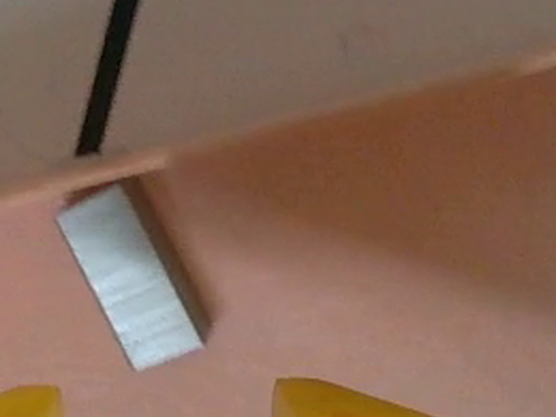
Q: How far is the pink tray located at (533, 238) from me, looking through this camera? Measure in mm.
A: 119 mm
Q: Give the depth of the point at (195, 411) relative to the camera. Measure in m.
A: 0.133 m
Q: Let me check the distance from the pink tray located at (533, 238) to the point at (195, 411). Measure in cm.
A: 5.5 cm
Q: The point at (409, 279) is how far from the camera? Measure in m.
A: 0.123 m
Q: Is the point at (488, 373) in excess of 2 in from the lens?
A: yes
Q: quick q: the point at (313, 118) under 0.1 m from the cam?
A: no
